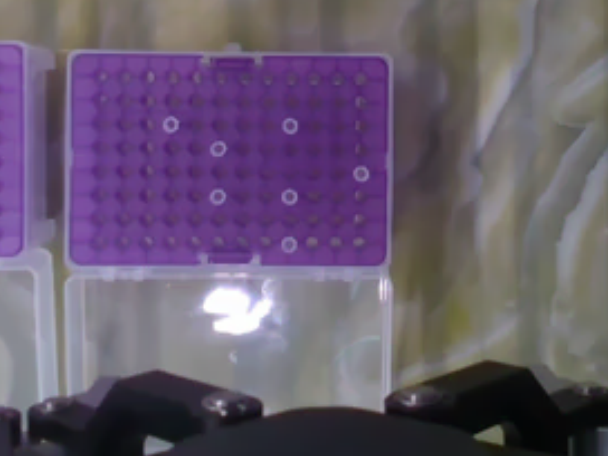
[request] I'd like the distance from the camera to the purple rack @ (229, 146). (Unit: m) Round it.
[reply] 0.38 m
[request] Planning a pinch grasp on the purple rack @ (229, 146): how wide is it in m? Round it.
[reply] 0.08 m
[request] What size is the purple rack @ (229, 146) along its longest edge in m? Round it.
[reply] 0.12 m
